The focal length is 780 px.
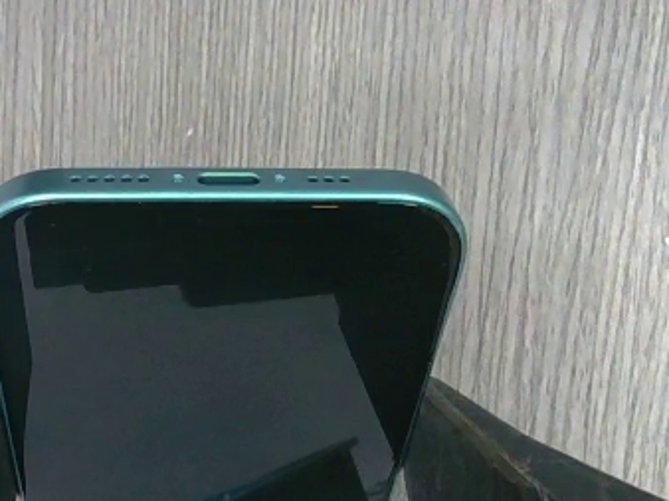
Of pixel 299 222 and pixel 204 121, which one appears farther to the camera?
pixel 204 121

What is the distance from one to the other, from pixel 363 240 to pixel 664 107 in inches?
4.67

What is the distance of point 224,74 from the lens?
0.712 feet

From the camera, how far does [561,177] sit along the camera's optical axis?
0.20 meters

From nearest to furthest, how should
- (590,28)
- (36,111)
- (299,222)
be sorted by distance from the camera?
(299,222) < (590,28) < (36,111)

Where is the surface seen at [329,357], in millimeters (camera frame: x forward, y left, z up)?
(120, 1, -16)

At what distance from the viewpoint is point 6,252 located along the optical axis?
10.0cm

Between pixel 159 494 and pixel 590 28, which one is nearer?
pixel 159 494

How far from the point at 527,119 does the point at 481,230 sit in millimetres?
29

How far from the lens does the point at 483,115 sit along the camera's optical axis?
20.5 cm

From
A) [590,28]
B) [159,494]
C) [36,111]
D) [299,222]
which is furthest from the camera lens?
[36,111]

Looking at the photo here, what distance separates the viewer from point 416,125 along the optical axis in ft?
0.68

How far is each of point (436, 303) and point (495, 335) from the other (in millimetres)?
93

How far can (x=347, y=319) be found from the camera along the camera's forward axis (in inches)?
4.59

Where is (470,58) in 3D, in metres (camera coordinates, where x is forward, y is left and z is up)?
(0.205, -0.033, 0.048)

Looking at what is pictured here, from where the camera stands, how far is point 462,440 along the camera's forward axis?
0.369 ft

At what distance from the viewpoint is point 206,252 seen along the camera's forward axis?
0.11m

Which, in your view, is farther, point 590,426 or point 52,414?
point 590,426

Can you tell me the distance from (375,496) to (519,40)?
0.12m

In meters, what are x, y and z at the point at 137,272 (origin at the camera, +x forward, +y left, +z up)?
(0.106, 0.027, -0.003)

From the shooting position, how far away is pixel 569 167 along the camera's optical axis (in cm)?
20.2

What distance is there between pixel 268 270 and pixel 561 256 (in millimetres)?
113

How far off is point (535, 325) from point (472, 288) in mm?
18
